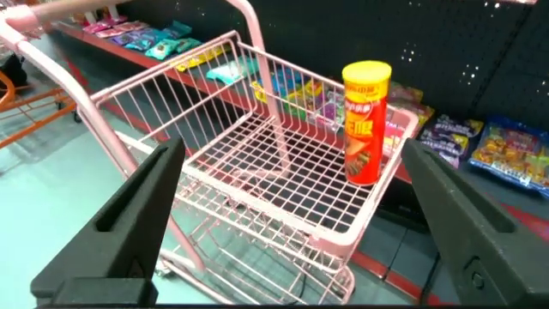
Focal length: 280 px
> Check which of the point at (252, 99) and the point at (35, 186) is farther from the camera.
The point at (35, 186).
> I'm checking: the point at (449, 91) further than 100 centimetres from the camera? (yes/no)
No.
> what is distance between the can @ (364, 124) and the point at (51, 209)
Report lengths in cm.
146.1 centimetres.
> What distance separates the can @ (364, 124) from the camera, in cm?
43.2 centimetres.
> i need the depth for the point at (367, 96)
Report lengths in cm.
40.3 centimetres.
